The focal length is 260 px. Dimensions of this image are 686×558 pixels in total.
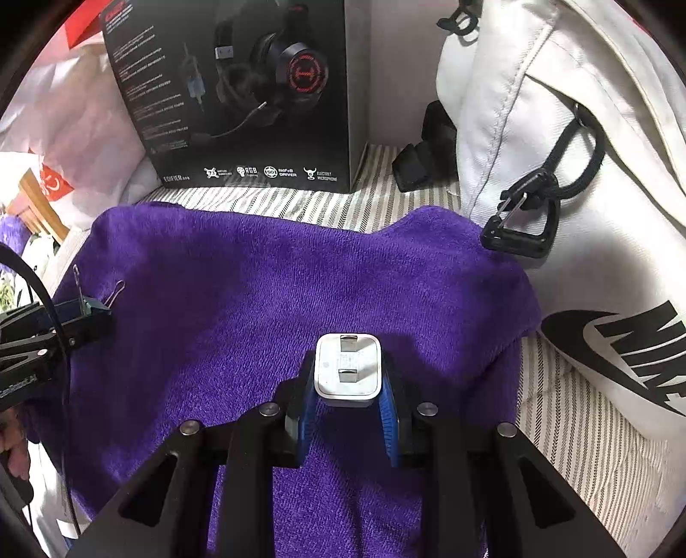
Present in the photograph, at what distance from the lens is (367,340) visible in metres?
0.105

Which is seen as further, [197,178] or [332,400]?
[197,178]

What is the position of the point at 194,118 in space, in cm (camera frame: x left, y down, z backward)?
(12.2, -13.7, -14.8)

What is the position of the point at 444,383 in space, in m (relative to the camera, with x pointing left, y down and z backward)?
(-0.046, 0.044, -0.116)

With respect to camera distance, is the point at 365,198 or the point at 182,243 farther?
the point at 365,198

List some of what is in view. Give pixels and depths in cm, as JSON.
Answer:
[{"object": "white backpack", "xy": [558, 172], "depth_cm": 6.3}, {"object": "white plug adapter", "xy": [348, 369], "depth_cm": 9.8}]

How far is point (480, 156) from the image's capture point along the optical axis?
9.7 centimetres

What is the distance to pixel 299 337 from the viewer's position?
134mm

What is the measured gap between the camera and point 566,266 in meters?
0.082

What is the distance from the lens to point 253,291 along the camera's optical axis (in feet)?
0.484

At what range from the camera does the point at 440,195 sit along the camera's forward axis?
0.199 meters

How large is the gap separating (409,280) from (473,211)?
4.8 centimetres

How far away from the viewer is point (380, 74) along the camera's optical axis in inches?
7.02

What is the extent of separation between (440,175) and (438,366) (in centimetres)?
15.4

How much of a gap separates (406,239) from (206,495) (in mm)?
130

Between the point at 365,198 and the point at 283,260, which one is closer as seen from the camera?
the point at 283,260

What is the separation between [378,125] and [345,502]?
11.66 inches

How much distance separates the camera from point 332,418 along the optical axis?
11.4cm
